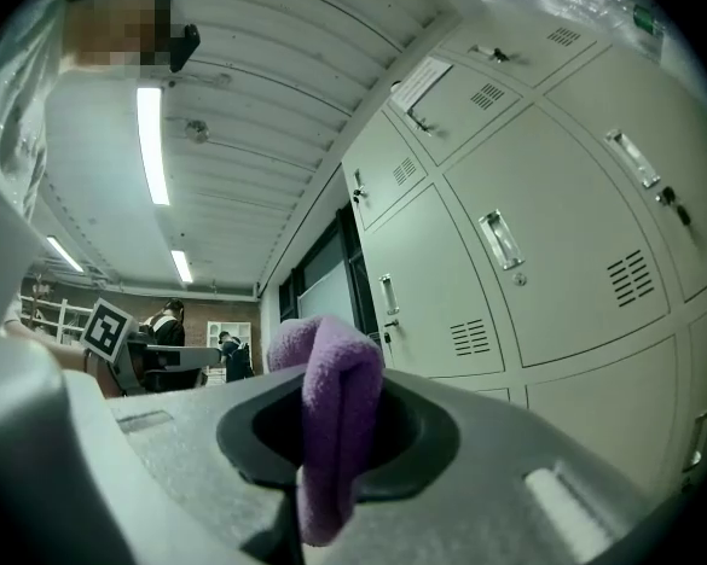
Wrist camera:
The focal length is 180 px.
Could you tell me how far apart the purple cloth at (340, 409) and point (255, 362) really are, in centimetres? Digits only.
504.5
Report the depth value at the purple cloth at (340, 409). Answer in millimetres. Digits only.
66
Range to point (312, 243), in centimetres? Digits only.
274.7
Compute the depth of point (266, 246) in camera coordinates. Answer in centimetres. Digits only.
308.1
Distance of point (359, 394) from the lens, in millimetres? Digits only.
69
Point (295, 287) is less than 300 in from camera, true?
Yes
